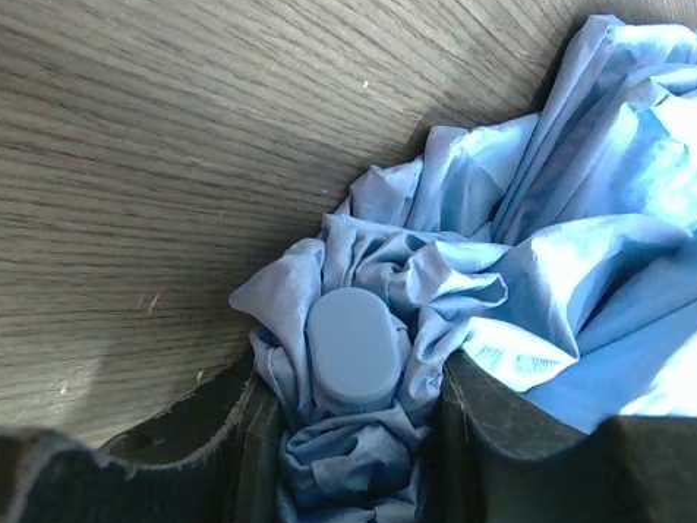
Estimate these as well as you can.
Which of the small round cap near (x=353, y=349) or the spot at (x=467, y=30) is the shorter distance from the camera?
The small round cap near (x=353, y=349) is closest.
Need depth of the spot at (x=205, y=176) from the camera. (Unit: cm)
It's 10.5 cm away.
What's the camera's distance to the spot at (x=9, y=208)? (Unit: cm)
The spot at (x=9, y=208) sits about 8.3 cm away.
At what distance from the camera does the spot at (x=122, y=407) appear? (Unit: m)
Estimated at 0.126 m.
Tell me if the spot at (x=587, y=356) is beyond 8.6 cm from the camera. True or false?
True
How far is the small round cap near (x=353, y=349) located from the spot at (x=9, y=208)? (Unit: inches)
It's about 2.3 in.
